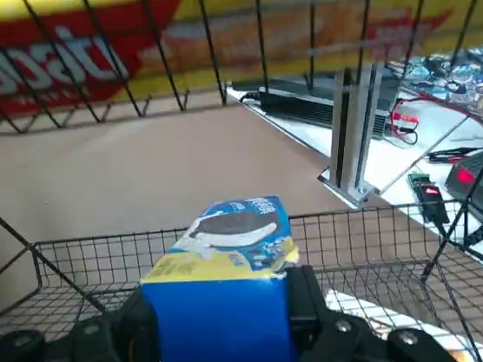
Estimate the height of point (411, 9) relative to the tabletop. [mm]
375 millimeters
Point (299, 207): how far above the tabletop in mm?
0 millimeters
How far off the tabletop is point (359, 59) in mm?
360 millimeters
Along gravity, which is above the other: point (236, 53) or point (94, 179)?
Point (236, 53)
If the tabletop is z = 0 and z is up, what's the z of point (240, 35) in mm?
374 millimeters
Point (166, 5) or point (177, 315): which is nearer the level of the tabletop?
Point (177, 315)
